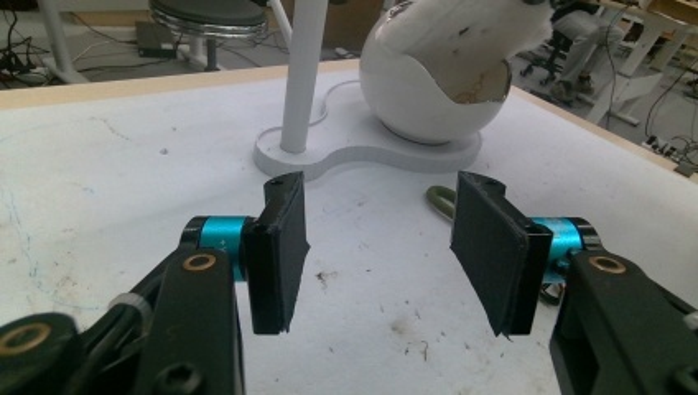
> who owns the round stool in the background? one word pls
Unknown
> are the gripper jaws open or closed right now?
open
> What's the range from the camera to the spot at pixel [577, 55]? Tell me briefly.
I'd say 291.0 cm.
> The spot at [469, 41] is how far from the camera? Tell me briefly.
Looks like 27.5 cm.
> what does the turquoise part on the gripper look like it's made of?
It looks like anodized metal, probably aluminum.
